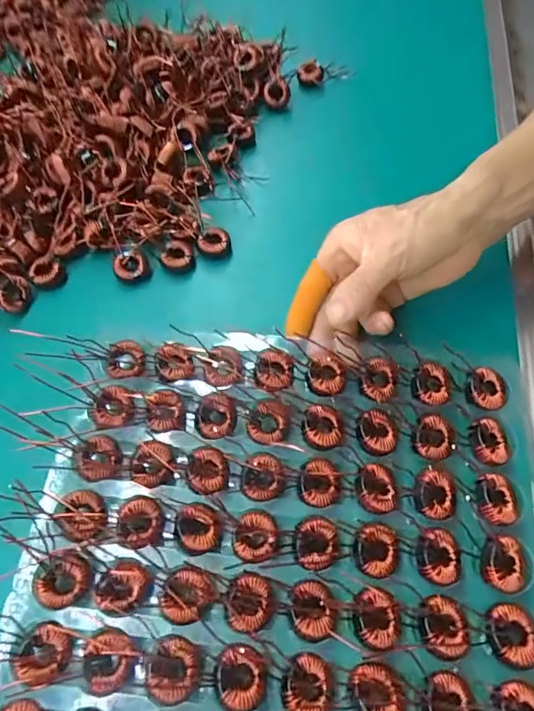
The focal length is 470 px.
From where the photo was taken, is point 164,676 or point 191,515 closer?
point 164,676

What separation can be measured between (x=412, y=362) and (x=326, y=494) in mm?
100

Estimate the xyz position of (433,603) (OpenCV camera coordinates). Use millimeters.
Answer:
(87, 130, 248)

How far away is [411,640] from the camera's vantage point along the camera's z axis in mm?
244

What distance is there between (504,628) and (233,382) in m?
0.200

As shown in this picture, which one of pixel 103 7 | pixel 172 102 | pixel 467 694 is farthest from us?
pixel 103 7

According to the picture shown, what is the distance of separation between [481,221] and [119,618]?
0.319 metres

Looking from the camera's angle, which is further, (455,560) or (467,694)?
(455,560)

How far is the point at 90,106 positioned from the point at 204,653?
0.408m

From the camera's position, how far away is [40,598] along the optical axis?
25.1 cm

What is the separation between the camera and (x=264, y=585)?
0.843ft

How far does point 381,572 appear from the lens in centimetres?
25.8

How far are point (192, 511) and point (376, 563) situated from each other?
107 mm

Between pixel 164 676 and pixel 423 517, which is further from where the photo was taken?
pixel 423 517

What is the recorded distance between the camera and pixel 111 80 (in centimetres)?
42.6

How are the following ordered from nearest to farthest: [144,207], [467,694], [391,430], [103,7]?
[467,694], [391,430], [144,207], [103,7]

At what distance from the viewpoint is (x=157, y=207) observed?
379mm

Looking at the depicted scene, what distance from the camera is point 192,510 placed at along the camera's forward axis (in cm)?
27.5

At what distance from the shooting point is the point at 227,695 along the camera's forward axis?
0.228 metres

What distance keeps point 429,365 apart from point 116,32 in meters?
0.486

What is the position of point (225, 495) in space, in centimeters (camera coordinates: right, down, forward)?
(-2.5, 8.3, 28.0)

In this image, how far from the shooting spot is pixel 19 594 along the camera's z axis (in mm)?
253

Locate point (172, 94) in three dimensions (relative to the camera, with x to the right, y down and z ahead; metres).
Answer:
(-0.085, -0.235, 0.427)
